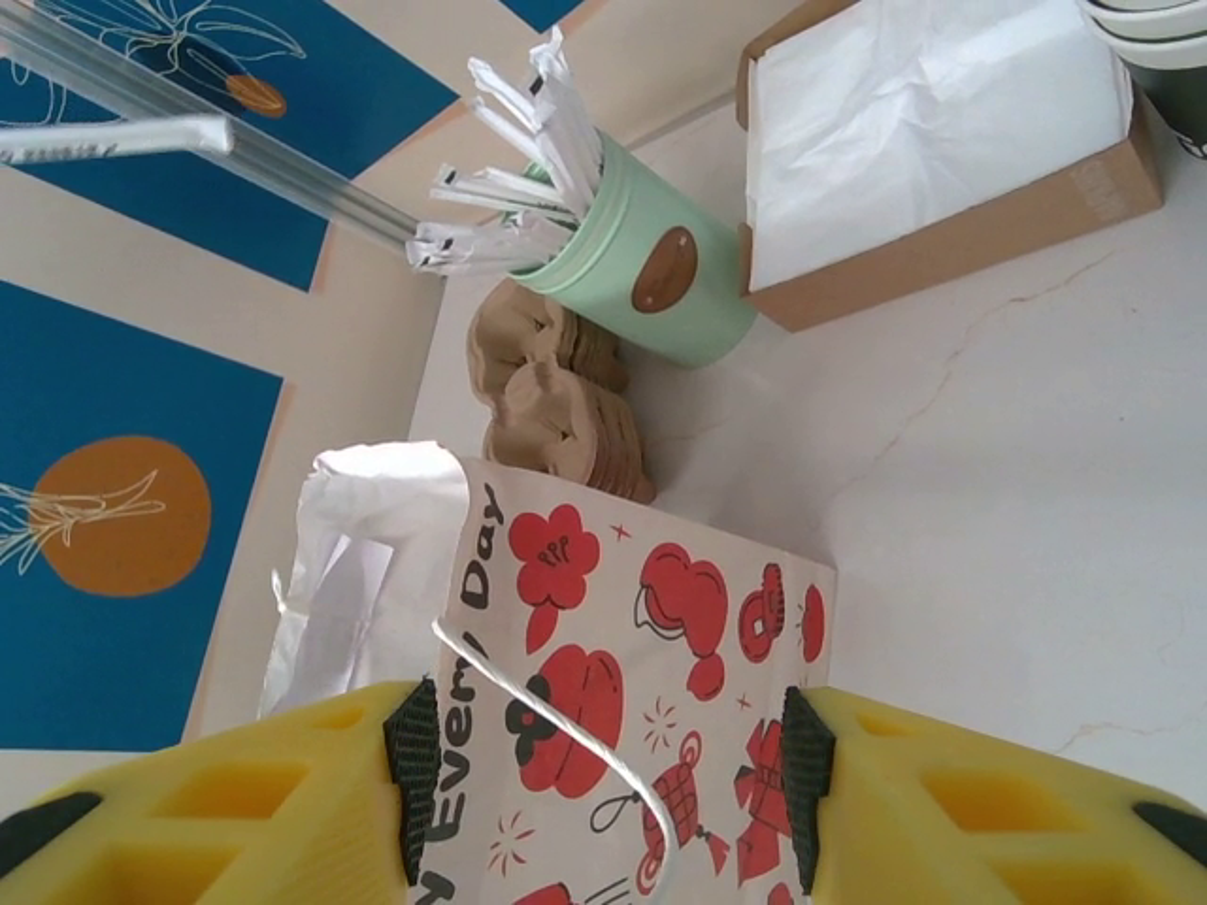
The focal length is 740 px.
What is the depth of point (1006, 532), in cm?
35.7
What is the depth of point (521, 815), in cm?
25.2
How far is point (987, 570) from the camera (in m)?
0.358
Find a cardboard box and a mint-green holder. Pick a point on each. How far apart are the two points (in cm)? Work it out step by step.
Cardboard box: pixel (1113, 187), depth ≈ 33.8 cm
Mint-green holder: pixel (638, 208), depth ≈ 43.9 cm
Gap across the image ≈ 21.5 cm
Depth gap = 43.9 − 33.8 = 10.1 cm
Distance = √(gap across the image² + depth gap²) = √(21.5² + 10.1²) = 23.8 cm
